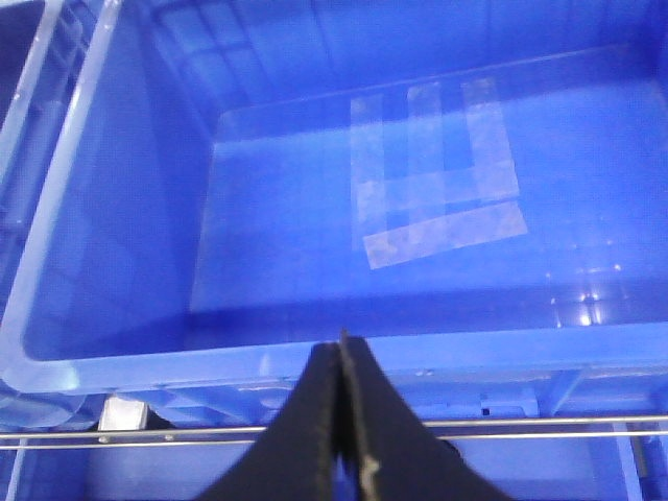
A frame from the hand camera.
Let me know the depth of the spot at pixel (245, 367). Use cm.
23.0 cm.
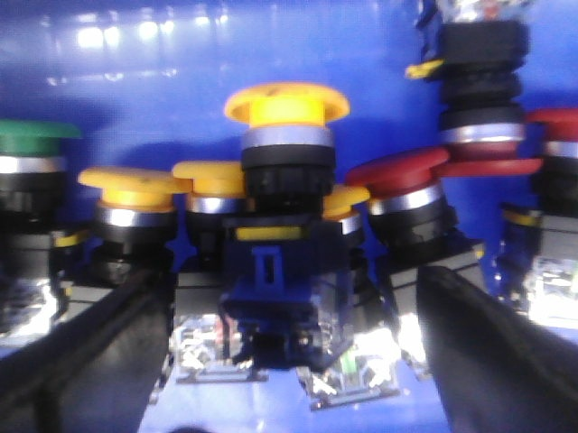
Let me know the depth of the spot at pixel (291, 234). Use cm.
12.3 cm.
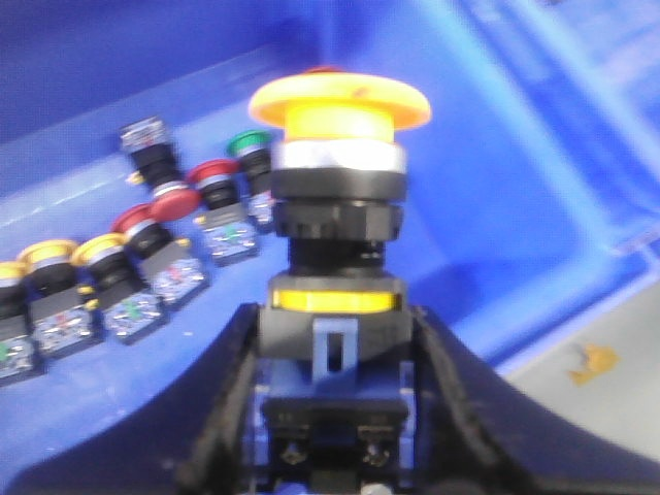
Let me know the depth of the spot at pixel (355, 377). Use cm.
8.2 cm.
